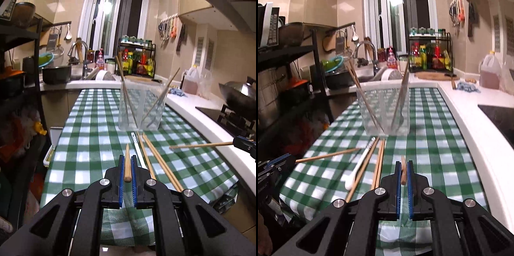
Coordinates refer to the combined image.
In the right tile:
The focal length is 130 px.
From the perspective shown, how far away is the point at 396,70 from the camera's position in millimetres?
995

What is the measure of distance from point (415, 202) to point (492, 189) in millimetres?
184

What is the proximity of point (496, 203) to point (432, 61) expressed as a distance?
3.977 ft

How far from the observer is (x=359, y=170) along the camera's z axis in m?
0.30

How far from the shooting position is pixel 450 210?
56 millimetres

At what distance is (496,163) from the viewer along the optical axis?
7.13 inches

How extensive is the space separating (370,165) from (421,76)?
2.578 feet

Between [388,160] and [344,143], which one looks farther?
[344,143]

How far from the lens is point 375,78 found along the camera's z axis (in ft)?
3.48

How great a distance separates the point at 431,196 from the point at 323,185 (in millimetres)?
283

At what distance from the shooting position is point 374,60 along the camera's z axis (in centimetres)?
117.0

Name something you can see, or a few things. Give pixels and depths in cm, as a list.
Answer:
- white spoon [357,165]: 30.7 cm

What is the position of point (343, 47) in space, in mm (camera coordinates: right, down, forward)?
(-512, -903, 1261)

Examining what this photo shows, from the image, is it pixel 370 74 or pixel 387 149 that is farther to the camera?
pixel 370 74

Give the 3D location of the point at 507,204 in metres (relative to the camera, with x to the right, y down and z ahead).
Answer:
(0.175, 0.113, 0.109)

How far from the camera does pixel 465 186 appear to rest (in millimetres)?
215

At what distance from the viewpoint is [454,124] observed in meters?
0.42

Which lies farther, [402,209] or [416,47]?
[416,47]
